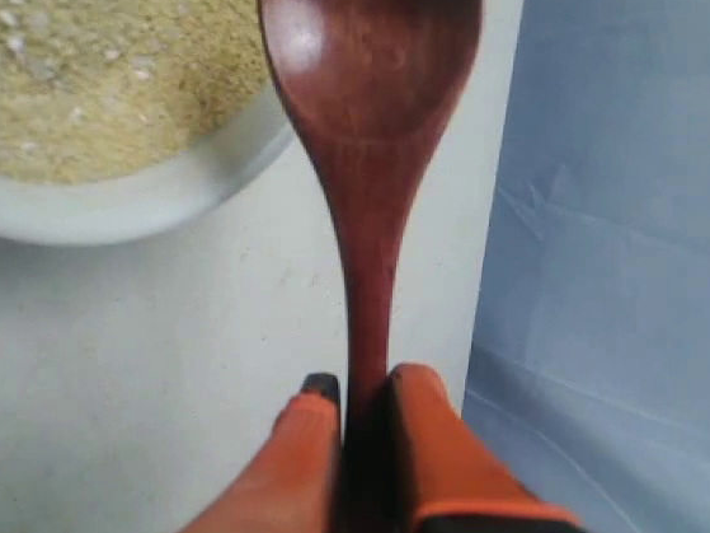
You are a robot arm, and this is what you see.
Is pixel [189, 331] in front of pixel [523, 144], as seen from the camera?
Yes.

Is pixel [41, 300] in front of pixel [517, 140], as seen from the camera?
Yes.

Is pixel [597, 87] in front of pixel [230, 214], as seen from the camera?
No.

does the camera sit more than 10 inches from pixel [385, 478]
No.

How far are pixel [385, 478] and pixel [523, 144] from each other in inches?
19.5 inches.

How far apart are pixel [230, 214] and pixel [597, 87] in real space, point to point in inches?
14.5 inches.

